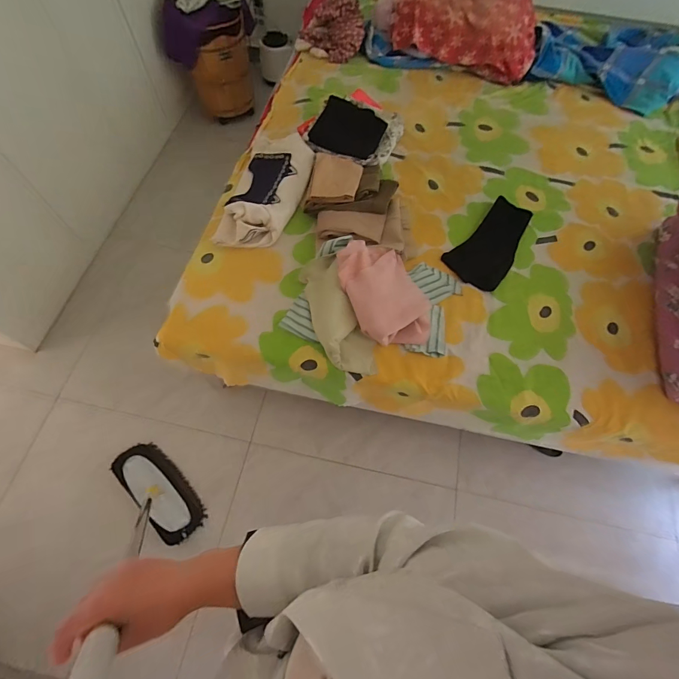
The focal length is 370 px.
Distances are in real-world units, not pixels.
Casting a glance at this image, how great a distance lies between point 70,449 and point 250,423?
74.8 centimetres

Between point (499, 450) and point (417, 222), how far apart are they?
3.095 ft

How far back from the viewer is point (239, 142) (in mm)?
2193

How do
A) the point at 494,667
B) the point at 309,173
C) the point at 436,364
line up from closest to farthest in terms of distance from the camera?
1. the point at 494,667
2. the point at 436,364
3. the point at 309,173

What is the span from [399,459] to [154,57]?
2184 mm

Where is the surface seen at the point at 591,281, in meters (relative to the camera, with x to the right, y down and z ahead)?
(0.827, -0.189, 1.207)

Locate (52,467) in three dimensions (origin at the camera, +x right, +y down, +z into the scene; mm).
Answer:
(-1156, 515, 1484)

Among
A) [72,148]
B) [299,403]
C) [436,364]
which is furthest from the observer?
[72,148]

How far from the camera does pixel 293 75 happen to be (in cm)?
156.3

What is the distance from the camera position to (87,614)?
1.152 ft

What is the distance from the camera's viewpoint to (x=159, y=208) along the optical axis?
2029mm

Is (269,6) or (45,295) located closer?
(45,295)

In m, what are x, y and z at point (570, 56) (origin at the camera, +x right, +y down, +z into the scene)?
(1.005, -1.231, 1.603)

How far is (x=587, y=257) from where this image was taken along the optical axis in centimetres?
127.7

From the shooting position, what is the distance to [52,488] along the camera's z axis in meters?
1.486

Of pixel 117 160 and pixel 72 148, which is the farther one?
pixel 117 160

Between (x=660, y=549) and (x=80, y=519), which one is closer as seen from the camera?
(x=660, y=549)

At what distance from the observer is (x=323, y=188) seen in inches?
48.39

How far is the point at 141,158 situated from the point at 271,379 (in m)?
1.576

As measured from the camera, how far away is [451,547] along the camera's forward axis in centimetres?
30.7

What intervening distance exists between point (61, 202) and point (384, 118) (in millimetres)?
1458

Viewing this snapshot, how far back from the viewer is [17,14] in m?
1.397

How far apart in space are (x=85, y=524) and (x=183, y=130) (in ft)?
6.562
